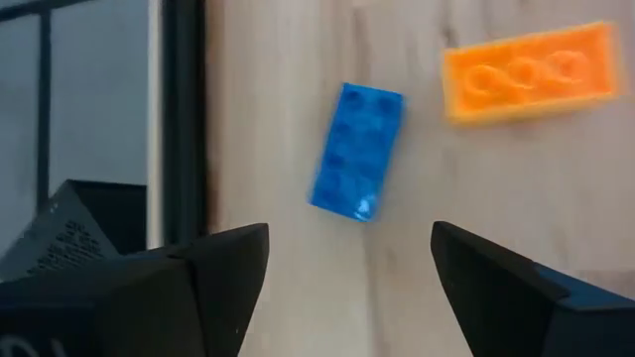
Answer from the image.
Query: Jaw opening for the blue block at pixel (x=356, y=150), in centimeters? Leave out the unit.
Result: 3.0
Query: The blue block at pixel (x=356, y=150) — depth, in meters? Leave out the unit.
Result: 0.146
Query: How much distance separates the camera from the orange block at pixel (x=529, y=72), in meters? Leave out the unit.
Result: 0.125
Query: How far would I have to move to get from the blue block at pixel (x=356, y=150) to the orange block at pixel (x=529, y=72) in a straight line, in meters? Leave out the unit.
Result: 0.075
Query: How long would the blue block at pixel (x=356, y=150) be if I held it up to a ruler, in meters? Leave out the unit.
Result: 0.059
